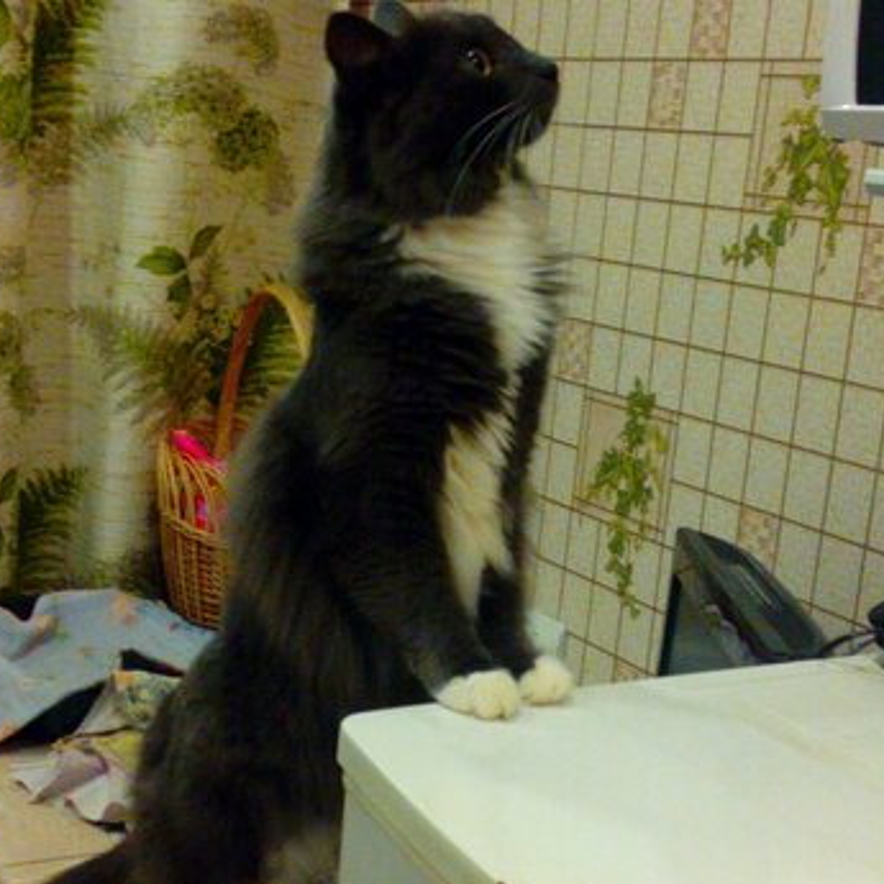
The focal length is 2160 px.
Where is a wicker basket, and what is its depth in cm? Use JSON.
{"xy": [206, 480], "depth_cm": 201.0}
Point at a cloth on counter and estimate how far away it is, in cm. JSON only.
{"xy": [39, 652], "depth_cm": 195.3}
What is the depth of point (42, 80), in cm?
202.9
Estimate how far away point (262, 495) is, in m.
1.363
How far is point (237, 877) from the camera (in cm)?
137.1
